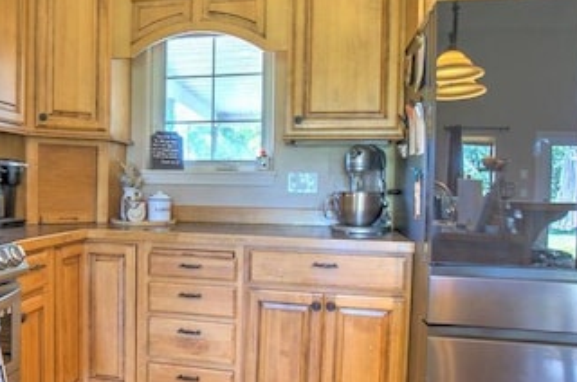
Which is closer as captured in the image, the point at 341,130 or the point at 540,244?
the point at 540,244

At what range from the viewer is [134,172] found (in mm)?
2918

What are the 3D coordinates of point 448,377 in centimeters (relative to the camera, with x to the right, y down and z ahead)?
(55, 67, 195)

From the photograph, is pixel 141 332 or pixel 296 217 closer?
pixel 141 332

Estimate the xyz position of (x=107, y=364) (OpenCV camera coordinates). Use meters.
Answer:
(-0.88, 0.84, 2.31)

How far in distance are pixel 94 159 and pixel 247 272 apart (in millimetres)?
1107

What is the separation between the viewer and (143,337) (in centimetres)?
231

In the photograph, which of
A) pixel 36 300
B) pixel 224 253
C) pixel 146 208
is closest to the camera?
pixel 36 300

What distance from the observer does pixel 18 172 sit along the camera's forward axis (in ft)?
7.51

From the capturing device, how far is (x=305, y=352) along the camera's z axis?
2261 mm

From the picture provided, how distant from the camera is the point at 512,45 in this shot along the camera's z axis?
1928 mm

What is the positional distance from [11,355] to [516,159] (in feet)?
6.15

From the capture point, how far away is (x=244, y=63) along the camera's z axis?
9.82ft

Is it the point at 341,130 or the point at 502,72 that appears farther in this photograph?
the point at 341,130

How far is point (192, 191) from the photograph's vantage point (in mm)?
2940

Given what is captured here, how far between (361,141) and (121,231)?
1.33 m

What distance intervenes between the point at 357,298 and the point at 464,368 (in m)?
0.47

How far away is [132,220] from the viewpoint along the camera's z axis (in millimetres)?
2654

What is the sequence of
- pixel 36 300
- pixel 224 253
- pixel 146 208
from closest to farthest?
pixel 36 300, pixel 224 253, pixel 146 208

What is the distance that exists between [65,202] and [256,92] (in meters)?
1.26

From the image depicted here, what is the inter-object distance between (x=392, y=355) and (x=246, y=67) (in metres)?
1.74

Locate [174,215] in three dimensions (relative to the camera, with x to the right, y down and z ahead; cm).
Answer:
(-68, 14, 291)

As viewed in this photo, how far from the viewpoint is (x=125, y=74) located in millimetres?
2772
